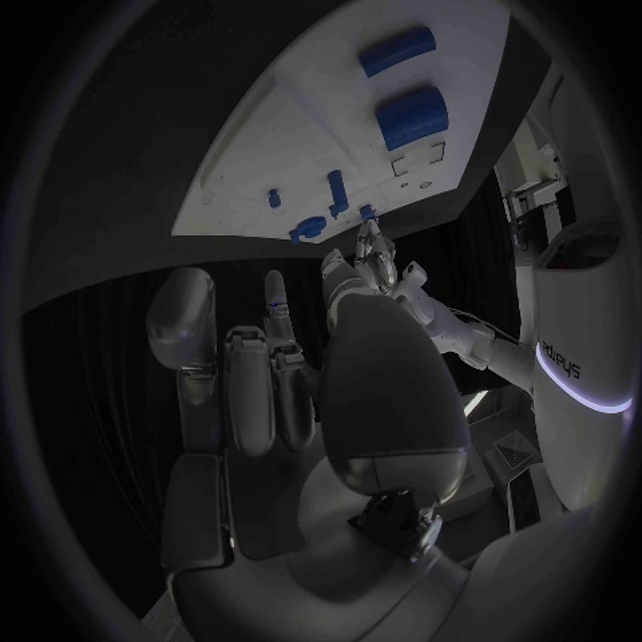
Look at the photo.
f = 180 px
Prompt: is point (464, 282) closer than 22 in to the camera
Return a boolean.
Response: false

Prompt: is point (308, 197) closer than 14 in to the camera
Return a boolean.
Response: true

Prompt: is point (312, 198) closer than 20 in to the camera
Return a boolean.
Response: true

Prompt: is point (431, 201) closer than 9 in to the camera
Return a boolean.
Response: false

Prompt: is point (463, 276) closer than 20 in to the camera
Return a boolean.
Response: false

